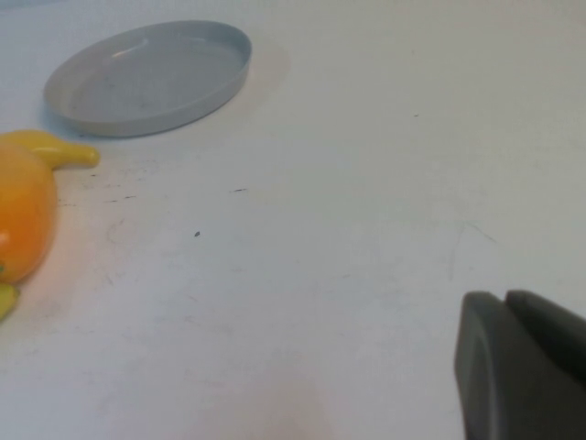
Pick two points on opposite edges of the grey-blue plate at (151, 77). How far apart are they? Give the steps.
Physical size ~ 17.7 cm
Edges: (45, 104), (251, 56)
Size in the image = sqrt((251 - 45)**2 + (104 - 56)**2) = 212 px
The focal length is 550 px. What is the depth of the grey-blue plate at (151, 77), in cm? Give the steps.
Depth = focal length * physical size / size in the image = 550 * 17.7 / 212 = 45.9 cm
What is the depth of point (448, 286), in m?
0.288
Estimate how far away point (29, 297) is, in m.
0.312
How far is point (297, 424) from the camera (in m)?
0.239
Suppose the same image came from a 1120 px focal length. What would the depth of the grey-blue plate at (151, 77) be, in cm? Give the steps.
Depth = focal length * physical size / size in the image = 1120 * 17.7 / 212 = 93.5 cm
